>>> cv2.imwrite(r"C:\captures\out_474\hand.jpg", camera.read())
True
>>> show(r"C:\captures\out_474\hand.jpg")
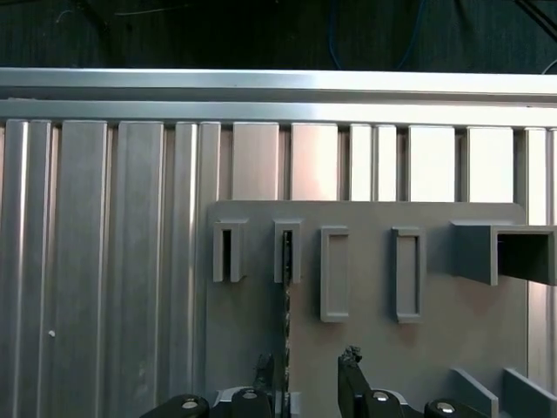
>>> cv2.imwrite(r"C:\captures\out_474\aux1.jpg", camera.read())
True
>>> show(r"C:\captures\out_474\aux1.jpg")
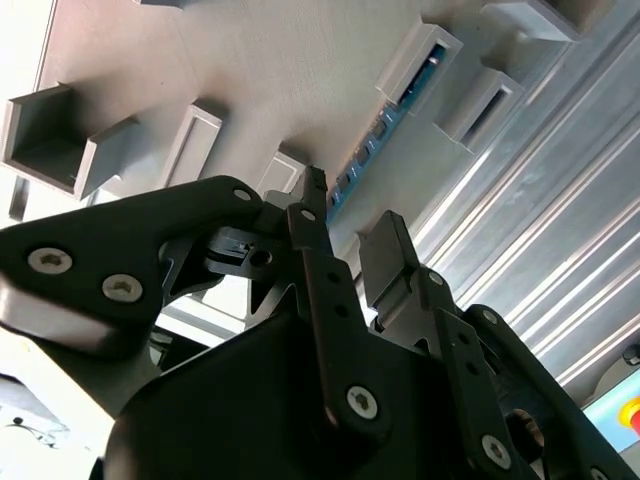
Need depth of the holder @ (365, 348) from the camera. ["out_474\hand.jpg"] ~22.4 centimeters
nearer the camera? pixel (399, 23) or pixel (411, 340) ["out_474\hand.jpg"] Pixel (411, 340)
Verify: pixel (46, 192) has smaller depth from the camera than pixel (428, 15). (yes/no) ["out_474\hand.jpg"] Yes
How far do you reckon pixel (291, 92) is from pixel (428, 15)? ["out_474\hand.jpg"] ~106.7 centimeters
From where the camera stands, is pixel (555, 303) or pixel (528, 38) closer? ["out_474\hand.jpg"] Pixel (555, 303)
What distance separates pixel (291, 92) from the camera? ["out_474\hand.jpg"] ~23.5 centimeters
